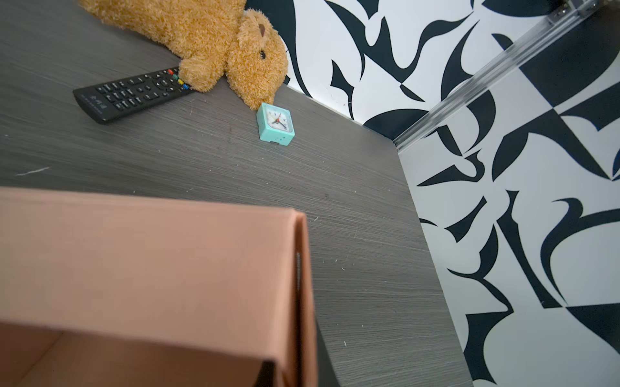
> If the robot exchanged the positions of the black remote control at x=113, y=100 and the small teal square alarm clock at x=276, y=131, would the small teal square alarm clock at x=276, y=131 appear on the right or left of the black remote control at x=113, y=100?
left
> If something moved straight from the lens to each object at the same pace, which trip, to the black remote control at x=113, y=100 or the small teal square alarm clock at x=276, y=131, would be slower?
the small teal square alarm clock
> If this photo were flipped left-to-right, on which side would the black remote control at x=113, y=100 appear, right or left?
right
